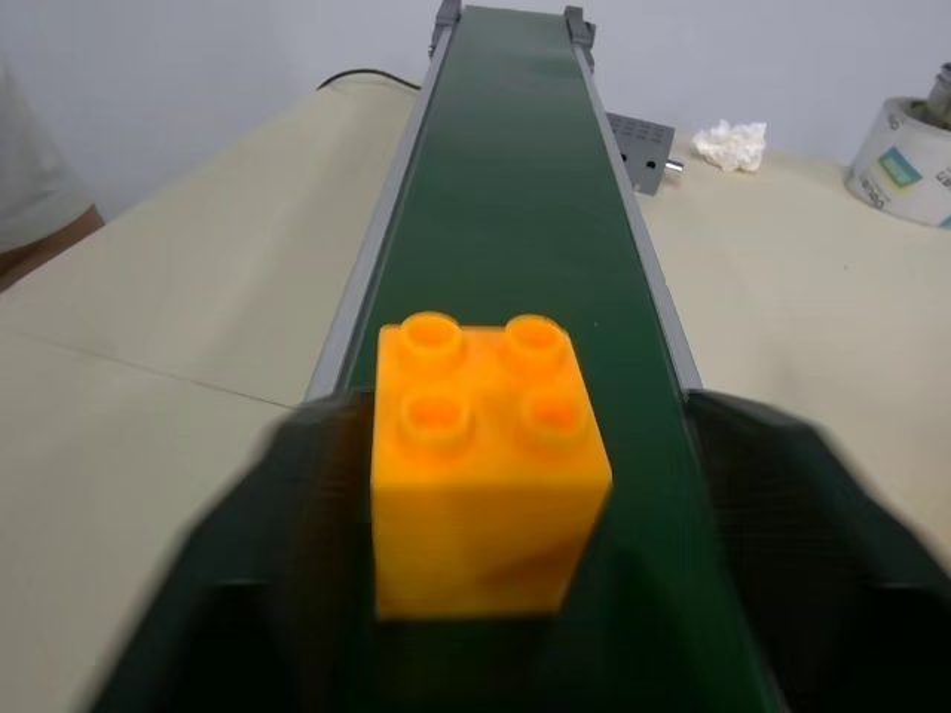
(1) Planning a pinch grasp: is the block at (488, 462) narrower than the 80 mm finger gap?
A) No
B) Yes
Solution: B) Yes
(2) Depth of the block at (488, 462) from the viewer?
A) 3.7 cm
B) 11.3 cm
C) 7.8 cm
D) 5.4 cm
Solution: C) 7.8 cm
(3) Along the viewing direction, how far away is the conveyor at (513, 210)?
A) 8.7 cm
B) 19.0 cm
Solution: B) 19.0 cm
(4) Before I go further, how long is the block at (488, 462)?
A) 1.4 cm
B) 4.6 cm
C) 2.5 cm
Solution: B) 4.6 cm
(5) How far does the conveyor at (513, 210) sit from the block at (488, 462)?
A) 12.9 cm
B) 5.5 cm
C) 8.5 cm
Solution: A) 12.9 cm
